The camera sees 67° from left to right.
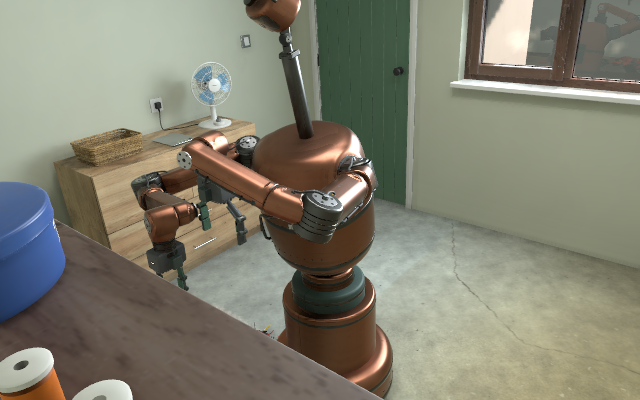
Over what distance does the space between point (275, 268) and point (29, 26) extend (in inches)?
72.08

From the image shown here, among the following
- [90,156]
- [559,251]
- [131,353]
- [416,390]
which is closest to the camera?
[131,353]

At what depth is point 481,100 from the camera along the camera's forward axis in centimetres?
301.5

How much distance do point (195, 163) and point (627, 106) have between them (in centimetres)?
239.6

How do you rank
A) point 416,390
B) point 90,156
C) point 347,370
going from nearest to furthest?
point 347,370
point 416,390
point 90,156

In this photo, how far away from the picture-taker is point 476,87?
2944 mm

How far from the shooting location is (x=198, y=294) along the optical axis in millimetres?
2783

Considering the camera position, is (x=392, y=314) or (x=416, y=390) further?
(x=392, y=314)

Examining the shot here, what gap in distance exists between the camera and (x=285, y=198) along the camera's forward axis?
1.10 metres

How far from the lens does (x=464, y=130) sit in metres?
3.16

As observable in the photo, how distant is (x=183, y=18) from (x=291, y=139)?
6.026 feet

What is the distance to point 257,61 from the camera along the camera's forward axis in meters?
3.57

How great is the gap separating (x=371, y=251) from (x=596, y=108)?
4.996 feet

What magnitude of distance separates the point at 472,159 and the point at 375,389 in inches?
71.80

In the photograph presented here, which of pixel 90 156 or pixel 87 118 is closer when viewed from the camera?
pixel 90 156

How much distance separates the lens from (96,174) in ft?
7.81

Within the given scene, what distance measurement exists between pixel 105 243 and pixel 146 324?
2423 mm

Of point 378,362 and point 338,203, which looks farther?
point 378,362

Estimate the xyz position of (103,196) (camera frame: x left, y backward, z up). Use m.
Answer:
(1.086, -2.412, 0.018)

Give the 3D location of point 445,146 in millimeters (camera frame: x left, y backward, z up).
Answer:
(-858, -3287, 366)

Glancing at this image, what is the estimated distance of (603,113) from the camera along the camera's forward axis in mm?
2615

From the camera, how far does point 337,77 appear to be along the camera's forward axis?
3655 mm

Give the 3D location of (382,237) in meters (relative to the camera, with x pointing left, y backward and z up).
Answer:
(-0.426, -3.274, -0.255)
